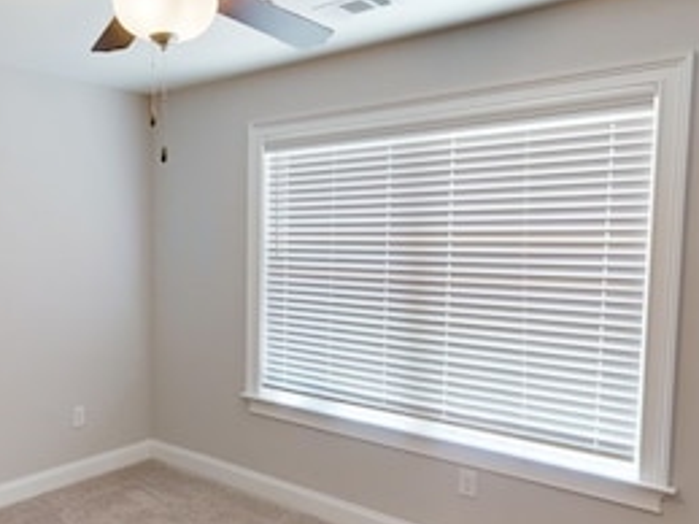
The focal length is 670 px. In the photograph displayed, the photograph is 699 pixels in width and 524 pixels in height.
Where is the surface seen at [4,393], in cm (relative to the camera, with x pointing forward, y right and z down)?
(316, -179, 68)

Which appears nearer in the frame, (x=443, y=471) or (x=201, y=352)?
(x=443, y=471)

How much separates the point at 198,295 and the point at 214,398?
1.97ft

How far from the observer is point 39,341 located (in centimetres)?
333

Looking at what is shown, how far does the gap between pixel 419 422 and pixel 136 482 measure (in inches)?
64.5

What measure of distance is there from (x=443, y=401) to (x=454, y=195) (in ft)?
2.96

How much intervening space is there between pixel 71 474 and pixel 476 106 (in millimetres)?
2785

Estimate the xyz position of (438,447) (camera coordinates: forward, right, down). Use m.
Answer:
(3.11, 0.35, 0.82)

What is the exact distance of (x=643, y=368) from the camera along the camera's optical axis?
2687 mm

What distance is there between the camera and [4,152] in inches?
123

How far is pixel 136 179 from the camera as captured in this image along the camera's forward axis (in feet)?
12.7

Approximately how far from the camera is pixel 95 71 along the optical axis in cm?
332

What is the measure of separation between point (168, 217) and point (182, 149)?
409 mm

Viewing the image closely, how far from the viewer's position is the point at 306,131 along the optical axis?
11.2 ft

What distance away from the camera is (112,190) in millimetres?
3718

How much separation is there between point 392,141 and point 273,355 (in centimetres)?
128

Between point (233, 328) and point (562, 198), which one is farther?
point (233, 328)

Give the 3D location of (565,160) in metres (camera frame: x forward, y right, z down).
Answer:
(2.85, 0.77, -0.38)

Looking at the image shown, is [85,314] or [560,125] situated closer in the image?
[560,125]

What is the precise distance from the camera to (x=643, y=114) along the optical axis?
2717mm

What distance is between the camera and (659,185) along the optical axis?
2646mm
